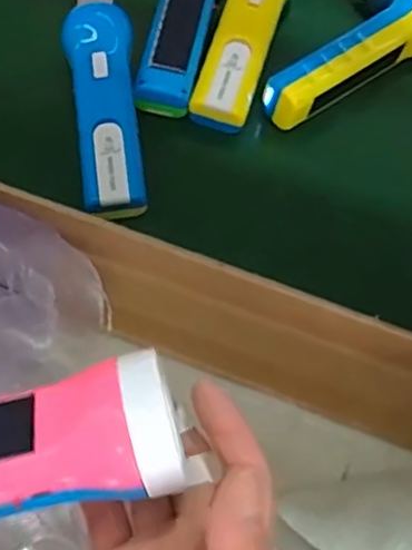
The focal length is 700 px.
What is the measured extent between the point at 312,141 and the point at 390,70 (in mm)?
84

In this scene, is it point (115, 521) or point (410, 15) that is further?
point (410, 15)

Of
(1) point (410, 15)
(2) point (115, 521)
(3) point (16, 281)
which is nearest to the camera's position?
(2) point (115, 521)

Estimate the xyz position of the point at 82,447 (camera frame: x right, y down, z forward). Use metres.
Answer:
(-0.045, 0.062, 0.253)

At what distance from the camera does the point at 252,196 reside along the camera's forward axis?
0.549 metres

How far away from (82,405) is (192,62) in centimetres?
32.4

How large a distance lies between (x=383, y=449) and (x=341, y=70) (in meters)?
0.263

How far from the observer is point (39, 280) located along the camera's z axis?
408 millimetres

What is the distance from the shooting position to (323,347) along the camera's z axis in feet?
1.485

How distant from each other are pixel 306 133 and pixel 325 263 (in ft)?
0.347

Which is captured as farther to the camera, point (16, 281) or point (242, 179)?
point (242, 179)

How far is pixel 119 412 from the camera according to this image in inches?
10.07

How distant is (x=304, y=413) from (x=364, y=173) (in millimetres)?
219

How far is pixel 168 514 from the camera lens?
290 millimetres

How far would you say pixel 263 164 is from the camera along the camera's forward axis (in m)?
0.552

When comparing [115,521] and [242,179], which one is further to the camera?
[242,179]

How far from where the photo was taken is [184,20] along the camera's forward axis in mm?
521

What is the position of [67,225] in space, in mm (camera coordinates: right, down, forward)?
(-86, -31, 423)

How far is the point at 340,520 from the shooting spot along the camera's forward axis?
370 millimetres

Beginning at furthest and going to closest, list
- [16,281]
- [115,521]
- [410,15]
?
[410,15] → [16,281] → [115,521]

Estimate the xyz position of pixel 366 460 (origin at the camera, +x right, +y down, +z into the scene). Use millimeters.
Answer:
(92, 107, 423)

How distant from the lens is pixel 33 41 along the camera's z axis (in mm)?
629

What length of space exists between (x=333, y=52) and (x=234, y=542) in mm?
383
